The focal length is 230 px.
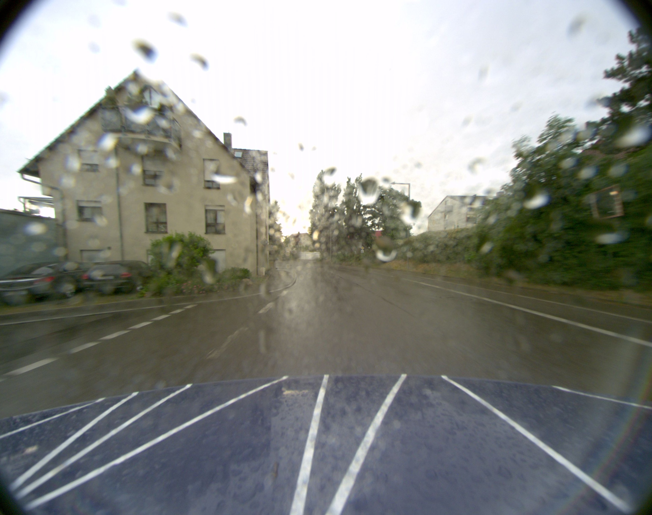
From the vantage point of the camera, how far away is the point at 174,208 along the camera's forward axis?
44.6 feet

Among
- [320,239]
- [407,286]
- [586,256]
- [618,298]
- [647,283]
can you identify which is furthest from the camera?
[320,239]

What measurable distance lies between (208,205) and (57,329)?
9.28m

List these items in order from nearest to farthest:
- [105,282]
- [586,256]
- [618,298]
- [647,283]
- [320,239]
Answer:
[647,283], [618,298], [586,256], [105,282], [320,239]

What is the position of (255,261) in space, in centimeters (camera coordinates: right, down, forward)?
(-537, 9, 1726)

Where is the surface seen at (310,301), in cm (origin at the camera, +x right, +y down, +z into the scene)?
(-65, 159, 873)

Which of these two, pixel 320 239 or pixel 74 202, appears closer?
pixel 74 202

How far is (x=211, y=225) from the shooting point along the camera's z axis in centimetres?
1421

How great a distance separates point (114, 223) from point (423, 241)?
2220cm

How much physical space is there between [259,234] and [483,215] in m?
15.1

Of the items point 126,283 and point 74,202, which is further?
point 74,202

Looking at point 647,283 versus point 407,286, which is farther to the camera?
point 407,286

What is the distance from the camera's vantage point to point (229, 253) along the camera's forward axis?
568 inches

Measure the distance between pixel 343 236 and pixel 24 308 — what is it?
40.5m

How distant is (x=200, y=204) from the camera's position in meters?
13.9

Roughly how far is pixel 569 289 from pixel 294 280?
13.7 m

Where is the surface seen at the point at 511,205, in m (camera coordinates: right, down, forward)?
(9.54, -2.83, 11.88)

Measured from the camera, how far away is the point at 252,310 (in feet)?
24.7

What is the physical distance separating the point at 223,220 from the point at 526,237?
52.3 feet

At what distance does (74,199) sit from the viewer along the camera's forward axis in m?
12.6

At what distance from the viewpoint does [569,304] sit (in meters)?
7.50

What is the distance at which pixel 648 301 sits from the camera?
6074 millimetres

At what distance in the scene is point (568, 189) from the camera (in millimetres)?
8120
